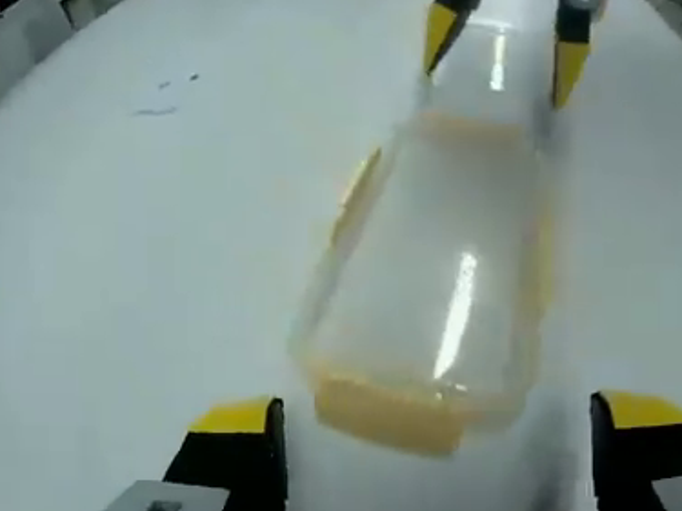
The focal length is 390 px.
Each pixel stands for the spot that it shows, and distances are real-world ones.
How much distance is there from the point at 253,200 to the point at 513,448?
0.637ft

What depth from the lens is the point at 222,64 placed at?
35.3 cm

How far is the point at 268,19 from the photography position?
1.373ft

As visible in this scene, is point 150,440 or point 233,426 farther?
point 150,440

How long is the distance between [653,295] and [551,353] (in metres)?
0.075

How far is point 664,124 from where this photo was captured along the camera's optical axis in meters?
0.235

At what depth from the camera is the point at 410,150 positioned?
241 mm

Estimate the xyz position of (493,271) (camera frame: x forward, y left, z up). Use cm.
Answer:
(18.4, -7.6, -0.9)

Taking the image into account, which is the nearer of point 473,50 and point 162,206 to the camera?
point 162,206

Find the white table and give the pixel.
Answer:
(100, 200)

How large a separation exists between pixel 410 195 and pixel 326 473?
155 millimetres

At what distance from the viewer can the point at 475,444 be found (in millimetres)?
140

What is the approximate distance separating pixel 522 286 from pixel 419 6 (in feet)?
1.294

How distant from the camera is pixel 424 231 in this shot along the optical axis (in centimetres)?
20.4

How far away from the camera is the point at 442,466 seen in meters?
0.137

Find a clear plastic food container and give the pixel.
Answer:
(437, 264)

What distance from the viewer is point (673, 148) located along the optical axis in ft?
0.714

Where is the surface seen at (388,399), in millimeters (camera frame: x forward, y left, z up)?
(157, -18, -62)
